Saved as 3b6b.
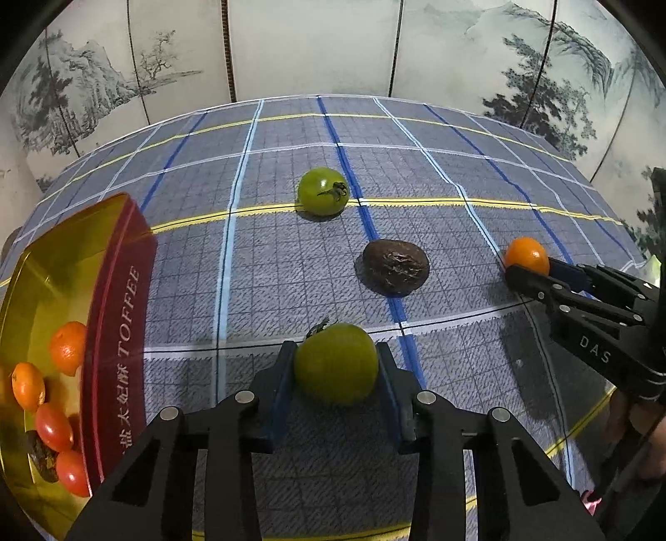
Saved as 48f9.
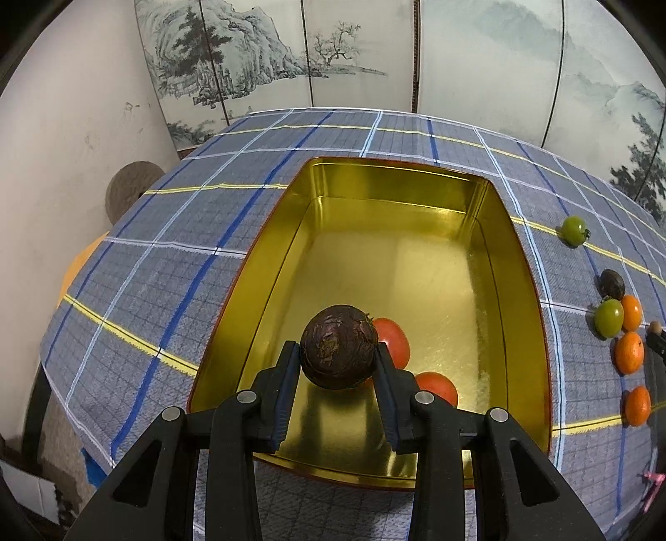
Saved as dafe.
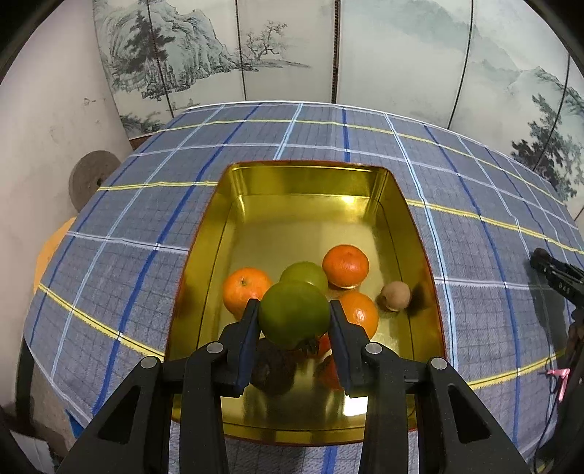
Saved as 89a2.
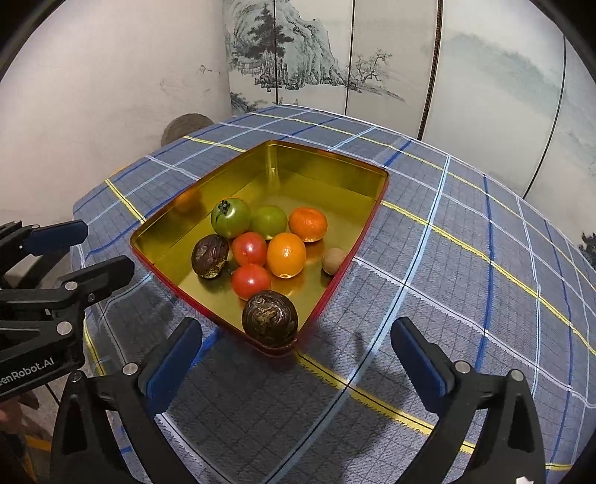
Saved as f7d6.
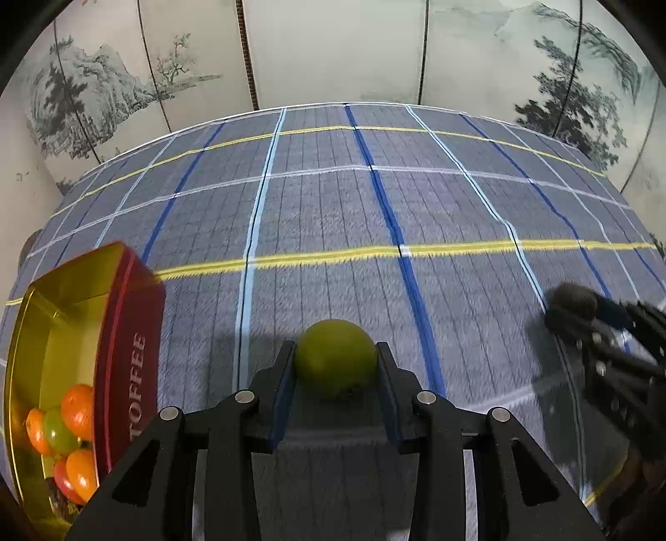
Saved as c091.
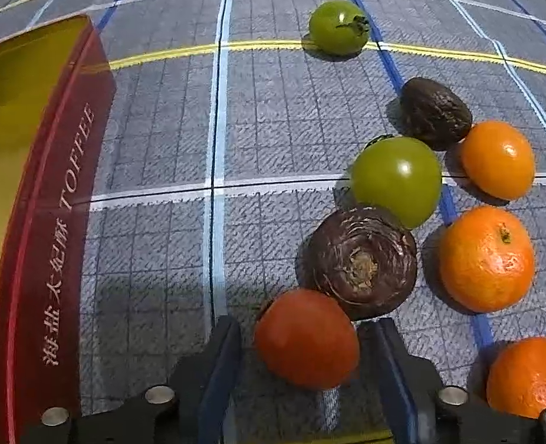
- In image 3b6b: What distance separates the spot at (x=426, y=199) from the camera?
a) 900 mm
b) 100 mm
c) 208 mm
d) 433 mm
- c
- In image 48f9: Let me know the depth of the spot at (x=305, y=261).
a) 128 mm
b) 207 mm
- b
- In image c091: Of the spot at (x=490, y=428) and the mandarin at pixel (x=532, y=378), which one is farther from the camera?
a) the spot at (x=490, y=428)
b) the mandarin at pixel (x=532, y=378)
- b
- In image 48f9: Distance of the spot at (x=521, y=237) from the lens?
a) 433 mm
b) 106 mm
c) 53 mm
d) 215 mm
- d
